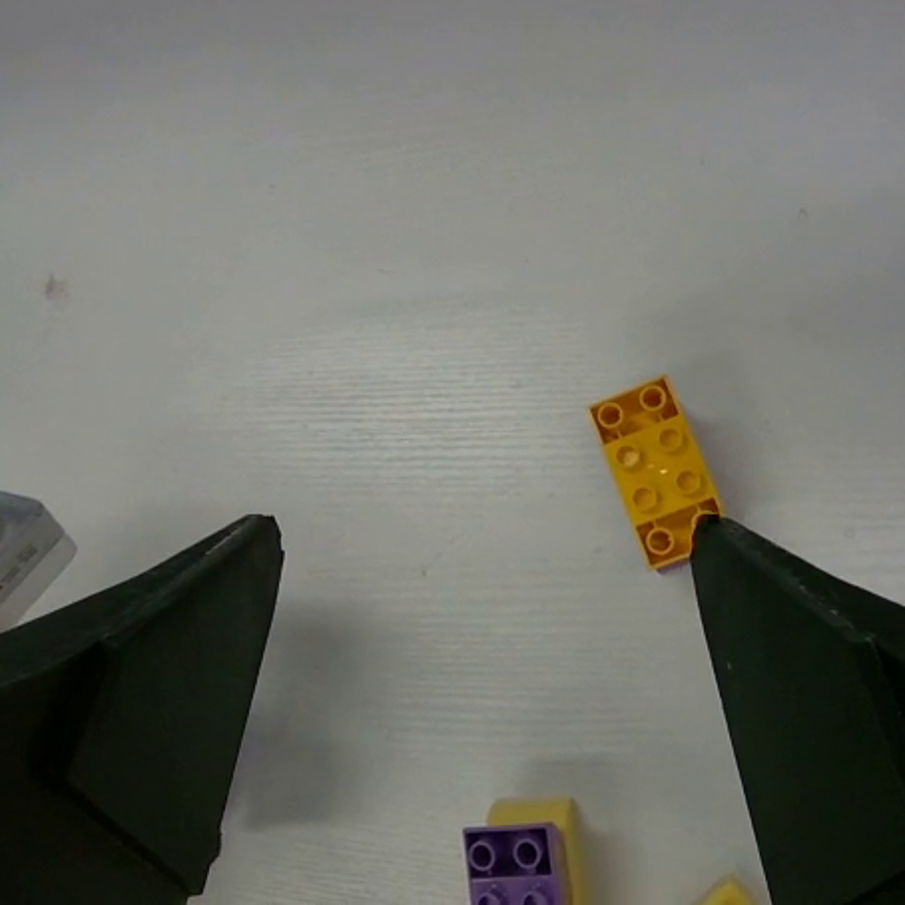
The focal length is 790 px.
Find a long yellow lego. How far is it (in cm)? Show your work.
Position in the image: (654, 457)
Opposite edges: (619, 488), (701, 457)
Apparent size = √((701 − 619)² + (488 − 457)²) = 88 px
Physical size ≈ 3.0 cm
Distance from the camera = focal length × physical size ÷ apparent size = 790 × 3.0 ÷ 88 = 26.9 cm
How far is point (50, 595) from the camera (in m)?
0.39
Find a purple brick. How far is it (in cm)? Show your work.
Position in the image: (513, 860)
Opposite edges: (468, 869), (563, 863)
Apparent size = √((563 − 468)² + (869 − 863)²) = 95 px
Physical size ≈ 3.2 cm
Distance from the camera = focal length × physical size ÷ apparent size = 790 × 3.2 ÷ 95 = 26.6 cm
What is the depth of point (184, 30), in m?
0.44
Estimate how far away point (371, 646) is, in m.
0.33
